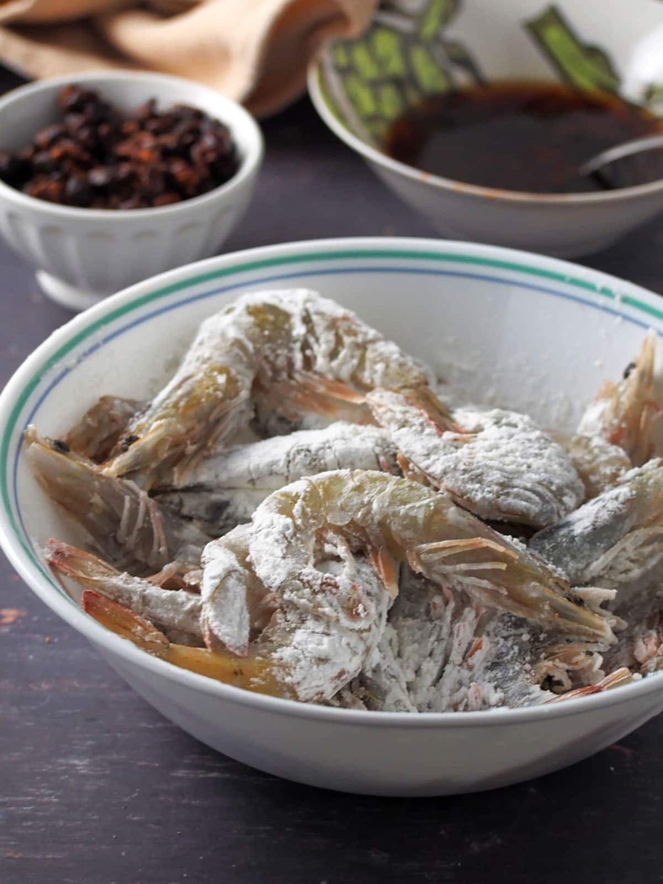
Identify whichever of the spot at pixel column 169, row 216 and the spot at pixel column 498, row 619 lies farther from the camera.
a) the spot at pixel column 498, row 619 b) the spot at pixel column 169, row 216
b) the spot at pixel column 169, row 216
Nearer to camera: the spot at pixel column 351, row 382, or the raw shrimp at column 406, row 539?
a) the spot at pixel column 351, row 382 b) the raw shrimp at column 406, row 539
b) the raw shrimp at column 406, row 539
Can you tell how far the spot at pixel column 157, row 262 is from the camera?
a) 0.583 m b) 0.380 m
a) 0.583 m
